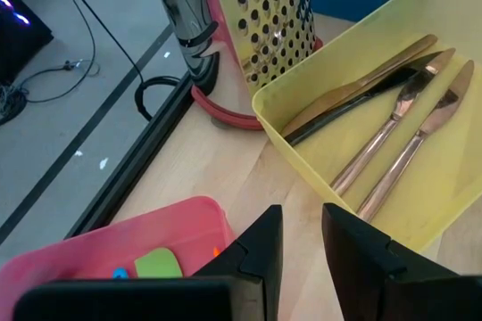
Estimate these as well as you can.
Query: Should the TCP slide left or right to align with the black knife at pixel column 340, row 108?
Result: right
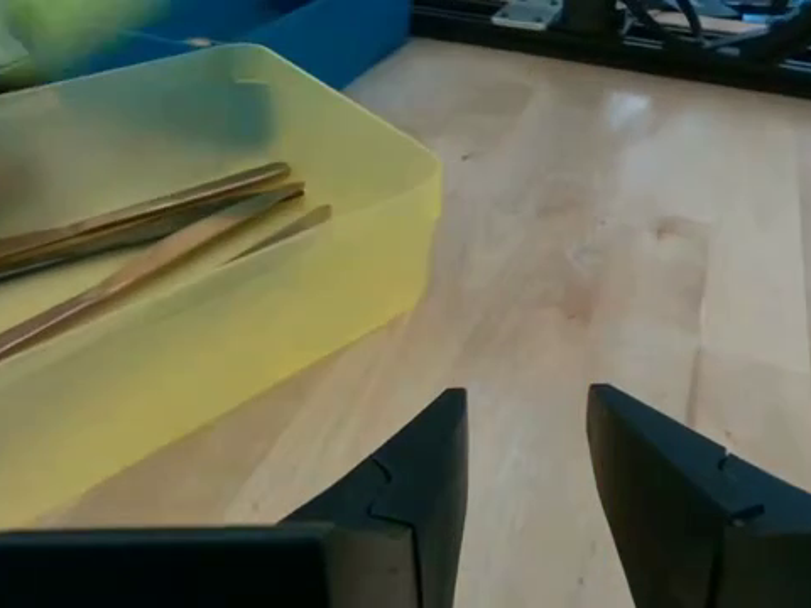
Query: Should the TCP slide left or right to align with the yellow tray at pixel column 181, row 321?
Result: left
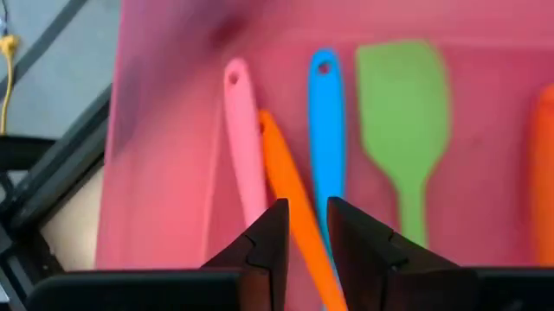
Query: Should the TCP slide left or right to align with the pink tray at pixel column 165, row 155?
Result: left
